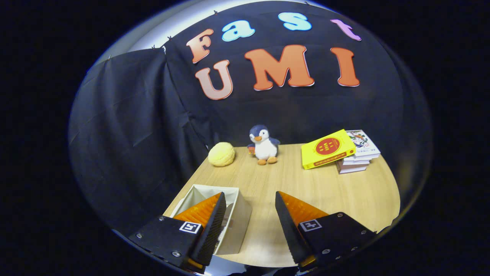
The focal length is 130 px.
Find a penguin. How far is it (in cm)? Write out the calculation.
Location: (263, 145)
Edges: (252, 143), (277, 146)
Size in pixels = sqrt((277 - 252)^2 + (146 - 143)^2) = 25 px
Real size ≈ 13.2 cm
Distance = focal length * real size / size in pixels = 130 * 13.2 / 25 = 68.6 cm
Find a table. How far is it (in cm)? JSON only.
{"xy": [344, 191], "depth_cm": 35.0}
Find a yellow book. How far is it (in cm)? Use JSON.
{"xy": [327, 148], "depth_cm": 50.1}
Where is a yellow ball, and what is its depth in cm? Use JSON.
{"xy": [221, 154], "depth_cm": 67.3}
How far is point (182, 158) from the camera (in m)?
1.021
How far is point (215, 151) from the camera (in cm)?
67.7
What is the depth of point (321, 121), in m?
0.667
